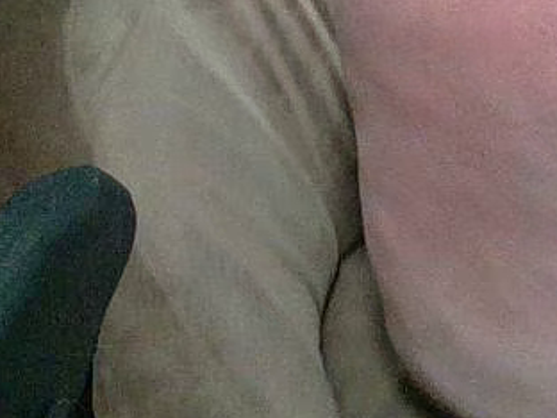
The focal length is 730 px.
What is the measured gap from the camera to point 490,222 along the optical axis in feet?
1.212

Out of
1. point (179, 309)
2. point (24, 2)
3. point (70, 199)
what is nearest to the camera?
point (70, 199)

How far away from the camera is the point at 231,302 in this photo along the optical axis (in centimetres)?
39.6

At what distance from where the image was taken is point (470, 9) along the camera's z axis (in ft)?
1.071

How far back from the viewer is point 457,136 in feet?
1.177

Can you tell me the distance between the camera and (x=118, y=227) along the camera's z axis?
9.8 cm

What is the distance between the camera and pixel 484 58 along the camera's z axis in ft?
1.083

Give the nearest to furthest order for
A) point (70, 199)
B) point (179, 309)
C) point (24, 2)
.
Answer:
point (70, 199) → point (179, 309) → point (24, 2)

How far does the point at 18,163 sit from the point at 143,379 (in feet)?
0.444

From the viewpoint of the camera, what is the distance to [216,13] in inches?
20.92

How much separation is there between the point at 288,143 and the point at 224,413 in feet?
0.824

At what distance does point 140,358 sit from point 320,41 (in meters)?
0.325

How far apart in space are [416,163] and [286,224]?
0.565ft

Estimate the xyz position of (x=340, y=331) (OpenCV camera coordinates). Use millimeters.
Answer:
(50, 97, 597)

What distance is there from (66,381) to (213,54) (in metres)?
0.456

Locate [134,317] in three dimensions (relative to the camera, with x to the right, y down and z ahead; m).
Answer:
(-0.070, 0.052, 0.364)

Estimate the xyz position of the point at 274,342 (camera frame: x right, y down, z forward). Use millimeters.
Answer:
(-2, 73, 410)

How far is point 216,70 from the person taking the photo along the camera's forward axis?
51.8 cm

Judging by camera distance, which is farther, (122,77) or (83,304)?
(122,77)

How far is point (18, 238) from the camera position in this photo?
2.97 inches

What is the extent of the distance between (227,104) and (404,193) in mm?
168

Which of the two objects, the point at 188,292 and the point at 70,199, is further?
the point at 188,292
